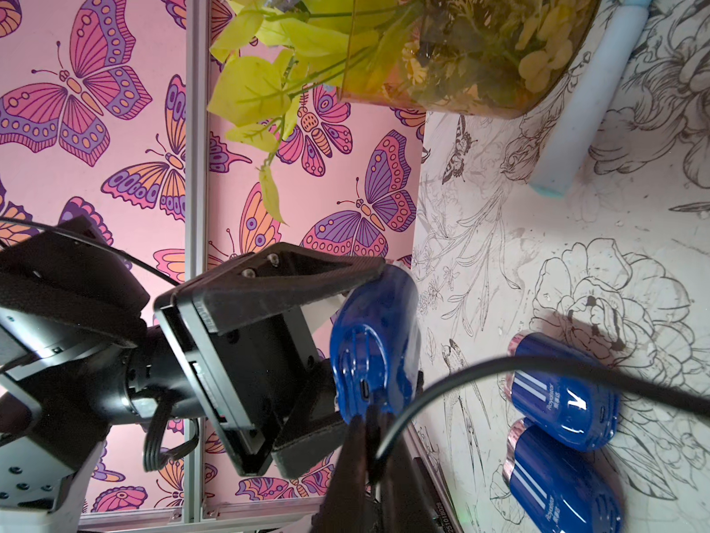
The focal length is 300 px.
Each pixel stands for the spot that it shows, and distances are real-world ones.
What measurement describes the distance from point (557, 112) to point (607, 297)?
0.449 feet

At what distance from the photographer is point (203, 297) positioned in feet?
0.43

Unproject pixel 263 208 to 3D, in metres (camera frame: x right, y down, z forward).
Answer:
(-0.175, -0.105, 0.589)

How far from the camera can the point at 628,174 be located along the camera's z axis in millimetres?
168

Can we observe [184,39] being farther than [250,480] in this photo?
No

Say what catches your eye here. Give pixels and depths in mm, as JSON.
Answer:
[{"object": "base port", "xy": [365, 389], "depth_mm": 108}]

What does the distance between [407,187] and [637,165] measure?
0.47 meters

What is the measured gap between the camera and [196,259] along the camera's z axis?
1.849ft

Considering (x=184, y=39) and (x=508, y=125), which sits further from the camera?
(x=184, y=39)

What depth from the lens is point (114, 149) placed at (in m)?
0.55

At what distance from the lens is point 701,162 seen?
0.13 meters

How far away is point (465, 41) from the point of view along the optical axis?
204 millimetres

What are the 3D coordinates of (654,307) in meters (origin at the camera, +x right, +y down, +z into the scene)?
(0.162, 0.021, 0.152)

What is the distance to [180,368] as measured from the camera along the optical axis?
162 mm

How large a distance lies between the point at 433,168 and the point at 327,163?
0.733 feet

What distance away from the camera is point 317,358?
0.660 feet

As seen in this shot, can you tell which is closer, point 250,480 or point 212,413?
point 212,413

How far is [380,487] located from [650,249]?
18.6 cm
